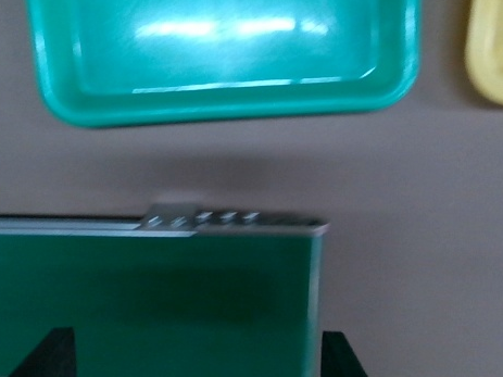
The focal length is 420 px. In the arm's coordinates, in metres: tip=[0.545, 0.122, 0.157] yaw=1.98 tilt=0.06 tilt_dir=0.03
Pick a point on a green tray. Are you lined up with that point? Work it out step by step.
Green tray: pixel (163, 24)
Going straight down, the gripper lands at: (213, 260)
Gap right in the picture ≈ -0.035 m
Gap up in the picture ≈ 0.151 m
Picture right, in the arm's axes = (cos(yaw), sin(yaw)) = (cos(1.98), sin(1.98)) = (-0.398, 0.917)
Picture up, in the arm's axes = (-sin(yaw), cos(yaw)) = (-0.917, -0.398)
Move = gap right × picture right + gap up × picture up = -0.035 × (-0.398, 0.917) + 0.151 × (-0.917, -0.398) = (-0.125, -0.092) m
New position = tip + move = (0.545, 0.122) + (-0.125, -0.092) = (0.420, 0.030) m
Length of the move = √((-0.125)² + (-0.092)²) = 0.155 m
Lined up (within 0.02 m)? 0.155 ≥ 0.02, so no
